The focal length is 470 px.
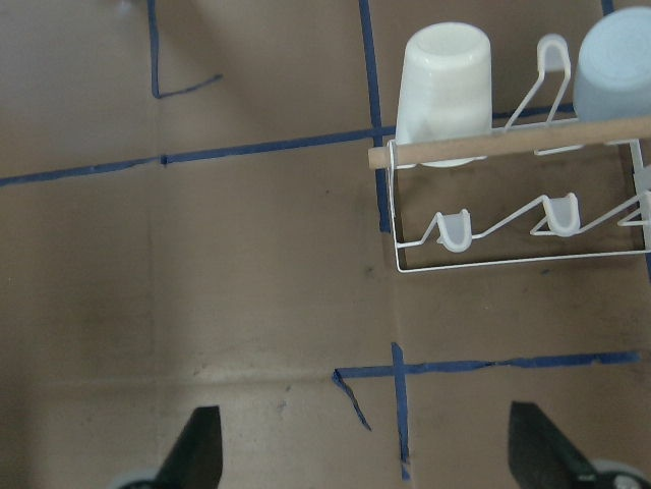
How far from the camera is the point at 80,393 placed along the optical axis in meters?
0.51

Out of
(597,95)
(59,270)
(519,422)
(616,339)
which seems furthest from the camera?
(59,270)

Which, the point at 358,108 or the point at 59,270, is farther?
the point at 59,270

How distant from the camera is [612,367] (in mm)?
427

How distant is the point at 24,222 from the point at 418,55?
1.555 ft

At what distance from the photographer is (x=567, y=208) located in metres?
0.29

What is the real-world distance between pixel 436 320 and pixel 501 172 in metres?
0.16

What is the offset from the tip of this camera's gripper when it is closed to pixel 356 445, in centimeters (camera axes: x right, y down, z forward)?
(1.6, 13.6, 29.6)

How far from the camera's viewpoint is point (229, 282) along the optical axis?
49.4 centimetres

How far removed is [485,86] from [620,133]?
9.4 cm

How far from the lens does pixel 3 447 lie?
514 millimetres

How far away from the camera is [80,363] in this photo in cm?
51.0

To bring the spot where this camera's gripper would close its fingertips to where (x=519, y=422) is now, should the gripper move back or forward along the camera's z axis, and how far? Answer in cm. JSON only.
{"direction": "back", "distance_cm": 2.3}

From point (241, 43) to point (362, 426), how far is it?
423 millimetres

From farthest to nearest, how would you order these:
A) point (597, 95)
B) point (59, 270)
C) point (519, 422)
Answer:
point (59, 270) > point (597, 95) > point (519, 422)

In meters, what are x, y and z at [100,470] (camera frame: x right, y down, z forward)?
(-0.238, 0.236, 0.494)

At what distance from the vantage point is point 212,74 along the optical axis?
52.4 cm

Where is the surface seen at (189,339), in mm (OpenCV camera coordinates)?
(-144, 99, 494)

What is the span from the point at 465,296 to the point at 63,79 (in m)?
0.52

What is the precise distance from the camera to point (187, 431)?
127 mm

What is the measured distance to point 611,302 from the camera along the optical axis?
1.423ft

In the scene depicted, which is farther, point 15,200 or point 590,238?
point 15,200

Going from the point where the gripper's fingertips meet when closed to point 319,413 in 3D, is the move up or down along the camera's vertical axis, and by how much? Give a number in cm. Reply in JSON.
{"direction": "down", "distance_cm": 10.8}

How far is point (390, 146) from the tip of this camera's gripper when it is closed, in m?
0.19

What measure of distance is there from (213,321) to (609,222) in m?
0.40

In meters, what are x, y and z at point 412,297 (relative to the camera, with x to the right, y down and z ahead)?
(0.083, 0.052, 0.462)
